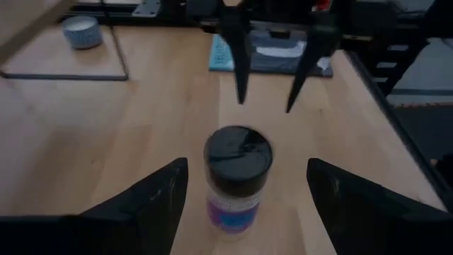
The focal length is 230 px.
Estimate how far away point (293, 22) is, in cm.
21.6
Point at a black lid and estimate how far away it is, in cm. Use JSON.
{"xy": [238, 151], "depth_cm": 14.6}
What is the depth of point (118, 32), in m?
0.478
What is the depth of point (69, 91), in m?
0.348
